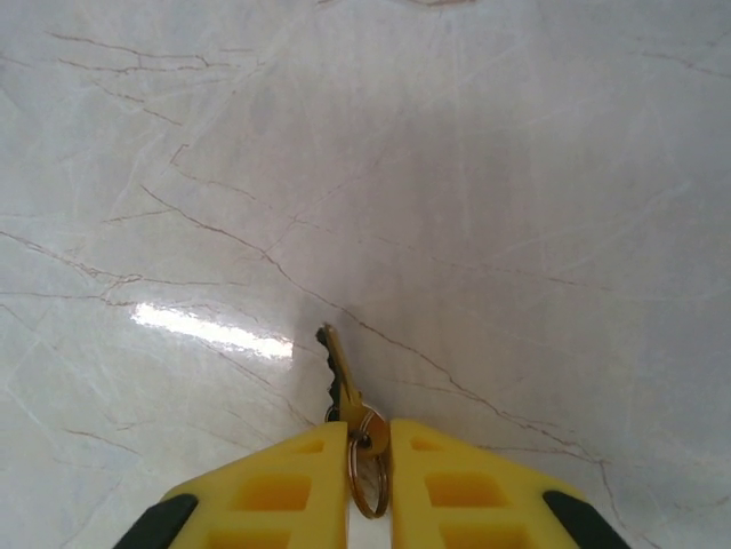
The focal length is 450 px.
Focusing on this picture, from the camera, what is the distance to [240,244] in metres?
0.088

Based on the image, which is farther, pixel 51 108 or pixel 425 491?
pixel 51 108

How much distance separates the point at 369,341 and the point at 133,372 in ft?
0.175

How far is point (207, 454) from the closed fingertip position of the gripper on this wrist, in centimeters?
3.7

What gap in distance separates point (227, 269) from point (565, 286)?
64 millimetres

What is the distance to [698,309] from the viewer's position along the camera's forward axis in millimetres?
79

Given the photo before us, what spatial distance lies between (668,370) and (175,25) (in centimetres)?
11.0

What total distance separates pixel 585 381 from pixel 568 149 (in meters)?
0.043

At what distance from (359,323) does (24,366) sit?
0.259 ft

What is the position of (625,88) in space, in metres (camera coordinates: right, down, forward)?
(0.043, -0.031, 0.073)

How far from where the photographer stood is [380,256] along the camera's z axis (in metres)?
0.085

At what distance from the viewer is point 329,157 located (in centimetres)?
8.2

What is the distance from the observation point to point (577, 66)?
0.239ft

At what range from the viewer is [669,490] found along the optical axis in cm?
8.7

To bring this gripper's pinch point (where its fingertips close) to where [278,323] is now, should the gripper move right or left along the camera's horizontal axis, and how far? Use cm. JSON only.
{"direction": "left", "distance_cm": 1.8}

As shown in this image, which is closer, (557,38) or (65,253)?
(557,38)

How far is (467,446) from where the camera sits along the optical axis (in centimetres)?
7.7

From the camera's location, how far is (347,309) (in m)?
0.088

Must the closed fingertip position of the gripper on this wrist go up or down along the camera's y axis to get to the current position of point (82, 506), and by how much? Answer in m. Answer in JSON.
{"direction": "down", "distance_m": 0.021}

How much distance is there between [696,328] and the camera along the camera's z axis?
0.261ft

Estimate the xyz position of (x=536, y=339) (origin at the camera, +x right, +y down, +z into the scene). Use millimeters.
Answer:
(33, 12, 84)

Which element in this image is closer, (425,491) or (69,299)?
(425,491)

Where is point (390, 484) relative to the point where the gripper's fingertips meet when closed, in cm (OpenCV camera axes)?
(0.4, 0.6, -0.4)

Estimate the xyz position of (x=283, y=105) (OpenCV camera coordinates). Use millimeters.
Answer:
(-14, -31, 81)

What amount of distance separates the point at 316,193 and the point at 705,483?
3.65 inches
